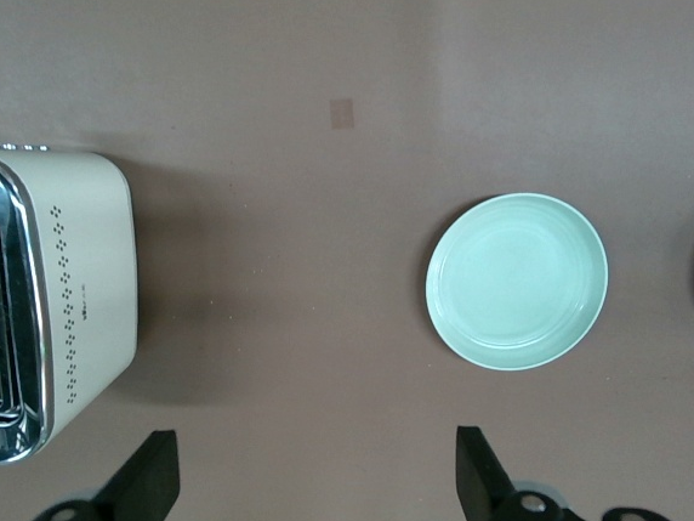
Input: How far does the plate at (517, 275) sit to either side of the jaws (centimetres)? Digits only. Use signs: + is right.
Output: +19.6
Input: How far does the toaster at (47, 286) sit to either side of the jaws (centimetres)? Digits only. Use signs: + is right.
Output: -21.8
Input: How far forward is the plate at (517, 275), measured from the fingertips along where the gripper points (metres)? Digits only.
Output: 0.360
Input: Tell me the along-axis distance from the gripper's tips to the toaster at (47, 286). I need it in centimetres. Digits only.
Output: 19.1
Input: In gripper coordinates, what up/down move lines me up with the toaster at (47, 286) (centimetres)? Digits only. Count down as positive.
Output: -2.7
